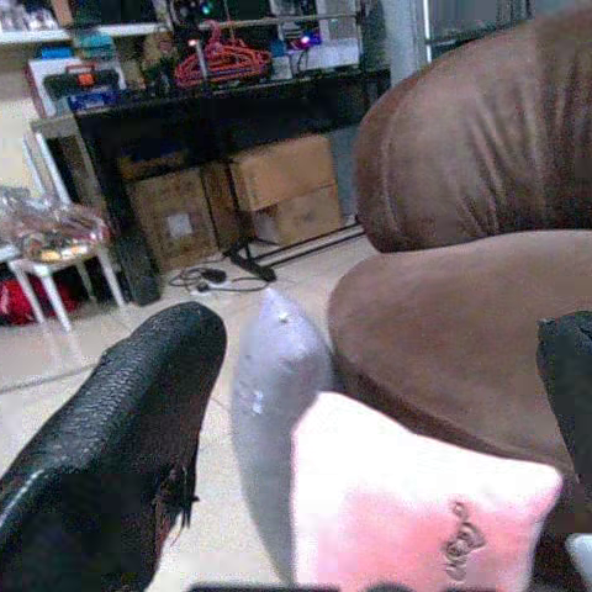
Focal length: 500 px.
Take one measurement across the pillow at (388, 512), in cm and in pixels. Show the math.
Actual size ≈ 24.1 cm
Edge pixels: (294, 480), (532, 561)
Size in the image = √((532 - 294)² + (561 - 480)²) = 251 px
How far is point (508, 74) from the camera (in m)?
0.828
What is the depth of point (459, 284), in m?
0.618
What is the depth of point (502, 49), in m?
0.841
